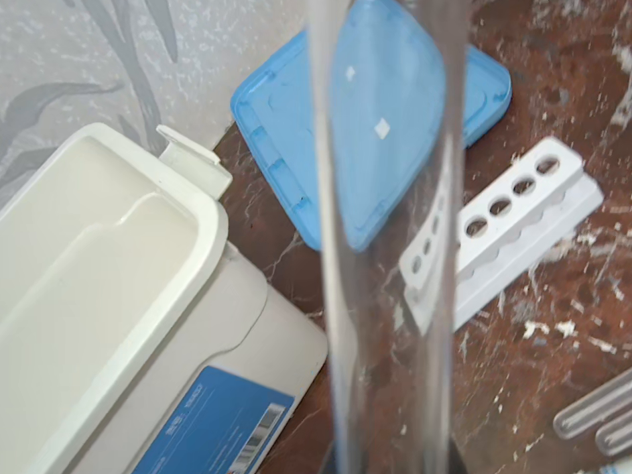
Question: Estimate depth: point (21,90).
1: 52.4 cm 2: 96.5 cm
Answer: 1

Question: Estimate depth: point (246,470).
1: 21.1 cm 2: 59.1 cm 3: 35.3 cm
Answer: 3

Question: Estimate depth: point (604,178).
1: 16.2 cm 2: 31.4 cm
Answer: 2

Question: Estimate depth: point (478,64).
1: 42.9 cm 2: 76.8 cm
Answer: 1

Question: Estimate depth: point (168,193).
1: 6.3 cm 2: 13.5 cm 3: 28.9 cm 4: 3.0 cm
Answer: 3

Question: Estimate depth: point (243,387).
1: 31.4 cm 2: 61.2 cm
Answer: 1

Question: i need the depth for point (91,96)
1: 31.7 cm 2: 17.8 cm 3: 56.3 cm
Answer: 3

